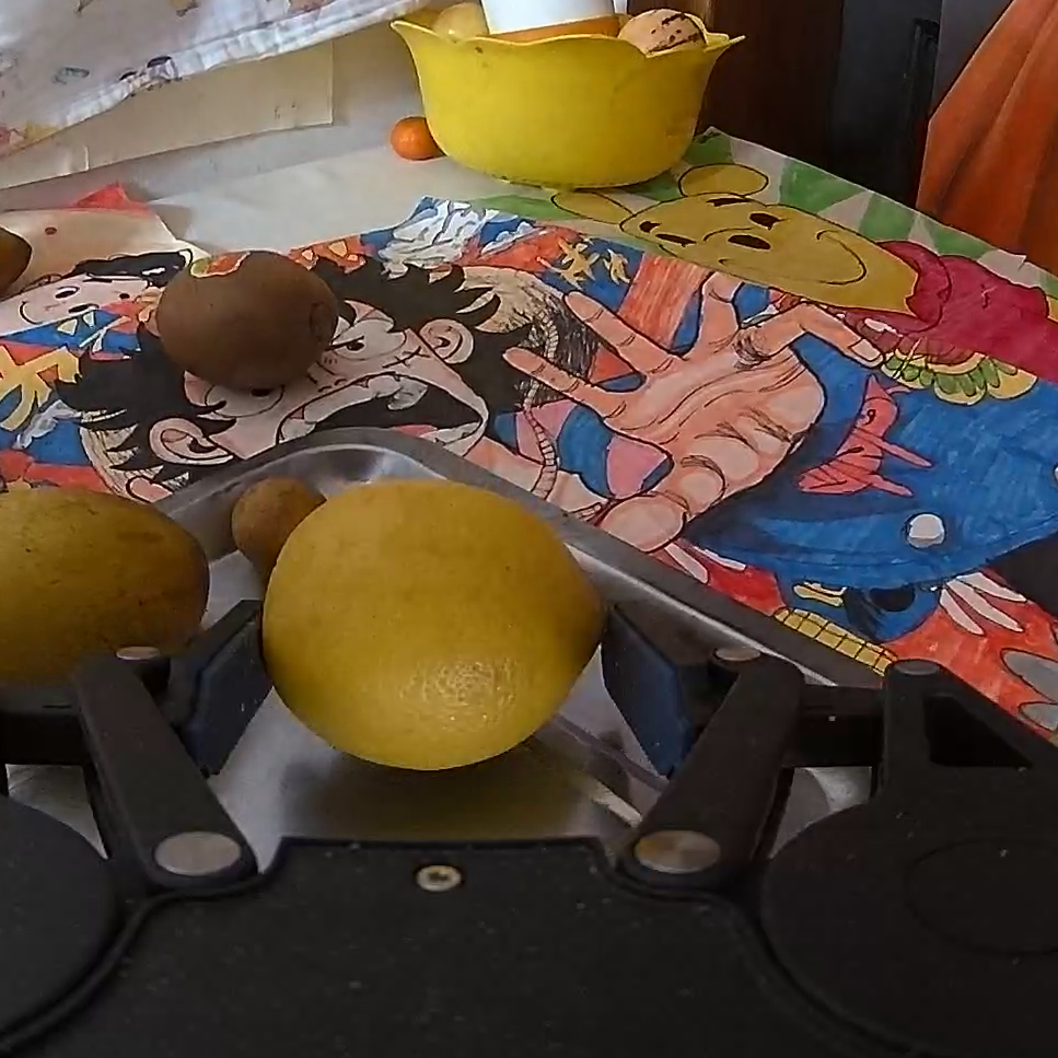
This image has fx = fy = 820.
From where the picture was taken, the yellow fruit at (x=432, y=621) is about 11.5 centimetres away.
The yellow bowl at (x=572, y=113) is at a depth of 42.7 centimetres.
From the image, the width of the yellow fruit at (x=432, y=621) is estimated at 5.0 centimetres.
